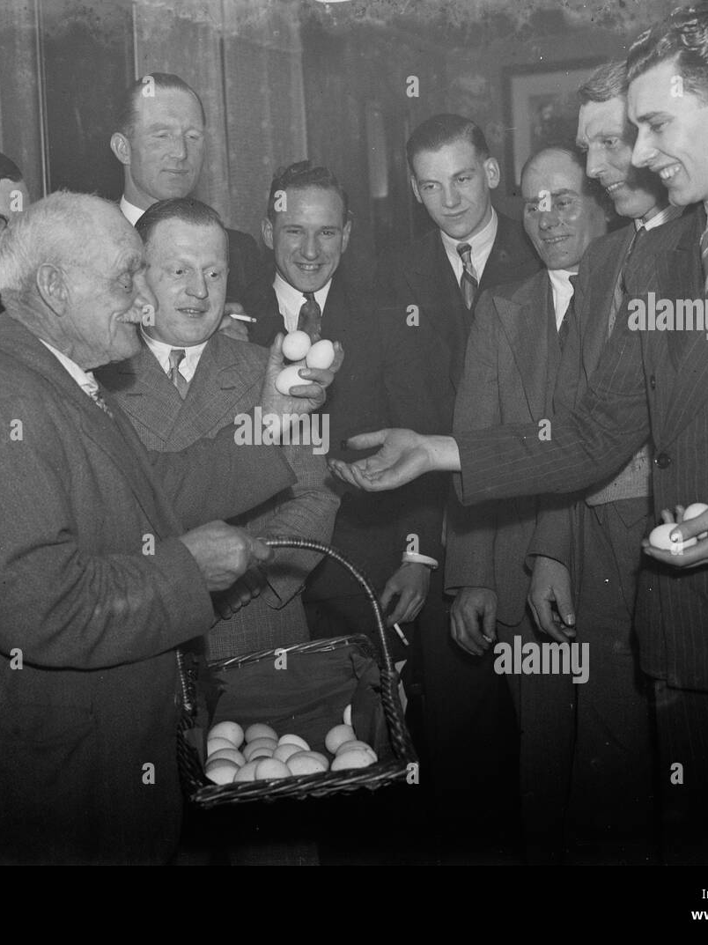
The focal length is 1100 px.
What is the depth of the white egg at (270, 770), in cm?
244.7
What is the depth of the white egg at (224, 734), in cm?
267.8
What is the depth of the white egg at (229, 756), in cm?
257.4
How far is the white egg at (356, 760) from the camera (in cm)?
247.3
